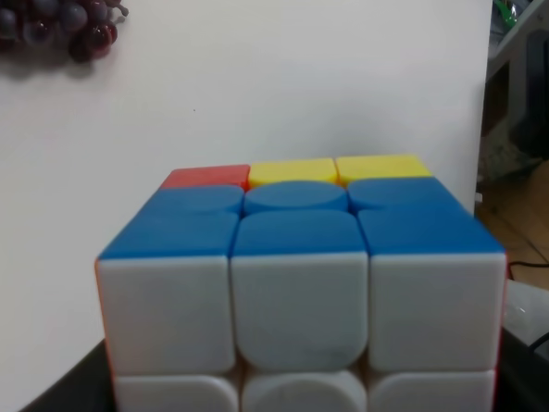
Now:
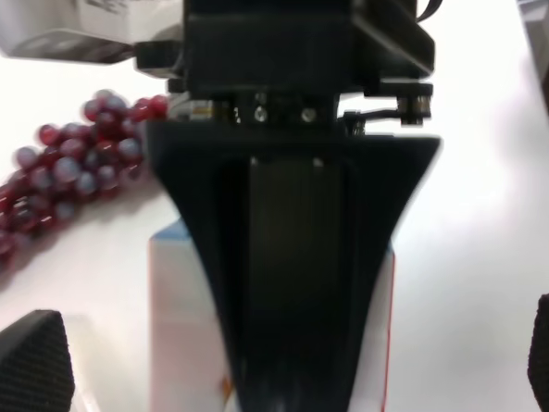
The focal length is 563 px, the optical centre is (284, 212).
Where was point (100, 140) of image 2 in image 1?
out of view
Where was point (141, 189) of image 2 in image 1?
[40, 54]
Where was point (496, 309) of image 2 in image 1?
hidden
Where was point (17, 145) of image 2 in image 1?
out of view
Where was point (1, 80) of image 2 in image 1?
out of view
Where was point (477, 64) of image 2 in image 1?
[435, 71]
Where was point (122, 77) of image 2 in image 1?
out of view
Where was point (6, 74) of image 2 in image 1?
out of view
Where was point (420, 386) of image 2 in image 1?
hidden
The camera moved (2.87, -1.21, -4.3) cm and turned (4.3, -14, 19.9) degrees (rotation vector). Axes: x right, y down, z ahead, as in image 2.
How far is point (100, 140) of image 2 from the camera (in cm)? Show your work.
Same point in image 1: out of view, so can't triangulate
Depth ≈ 44.1 cm
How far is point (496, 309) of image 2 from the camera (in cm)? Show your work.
Same point in image 1: hidden, so can't triangulate
Depth ≈ 38.1 cm
